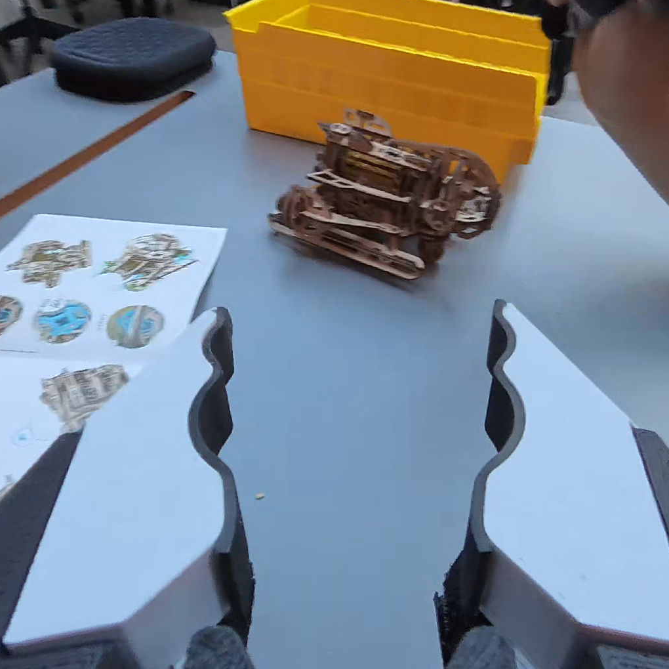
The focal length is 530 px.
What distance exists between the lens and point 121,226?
41.1 centimetres

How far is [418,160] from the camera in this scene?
1.151 ft

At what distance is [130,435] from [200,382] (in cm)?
1.7

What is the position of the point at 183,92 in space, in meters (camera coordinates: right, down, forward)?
(-0.168, -0.272, 0.618)

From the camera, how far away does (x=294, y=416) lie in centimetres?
28.8

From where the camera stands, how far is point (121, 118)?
21.80 inches

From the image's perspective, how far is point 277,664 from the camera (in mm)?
199

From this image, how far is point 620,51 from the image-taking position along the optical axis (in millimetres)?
308

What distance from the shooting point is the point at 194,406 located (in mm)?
97

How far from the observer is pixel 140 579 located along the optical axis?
67mm

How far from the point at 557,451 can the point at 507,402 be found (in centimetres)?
1.5

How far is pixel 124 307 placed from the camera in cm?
32.8

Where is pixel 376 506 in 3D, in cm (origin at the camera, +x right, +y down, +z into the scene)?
(2.1, 8.3, 25.0)

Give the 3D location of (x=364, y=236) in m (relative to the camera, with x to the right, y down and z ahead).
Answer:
(0.023, -0.071, 0.390)
